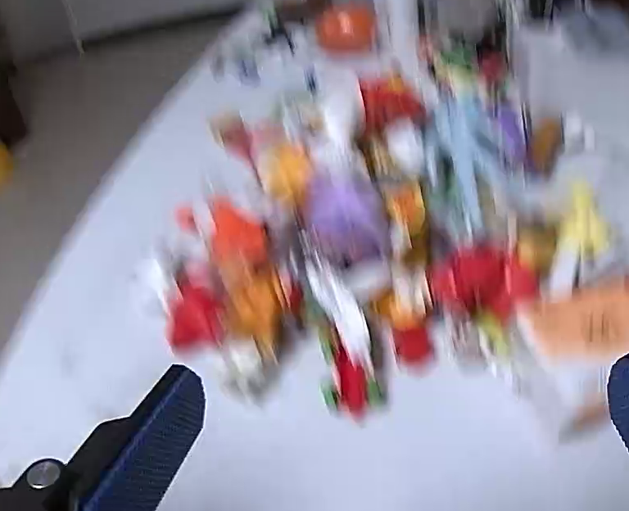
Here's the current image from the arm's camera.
**Question:** How far does pixel 555,14 lie from the point of view of this shot? No need to be exact.
**Answer:** 58 centimeters.

**Question:** closest to cam between pixel 575,394 and pixel 513,331?
**Answer:** Pixel 575,394, by the look of it.

**Question:** From this vantage point, how far off is pixel 511,201? No need to be exact.
**Answer:** Approximately 36 centimeters.

**Question:** At what distance from the camera does pixel 83,196 appear? No need to be exact.
**Answer:** I'd say 205 centimeters.

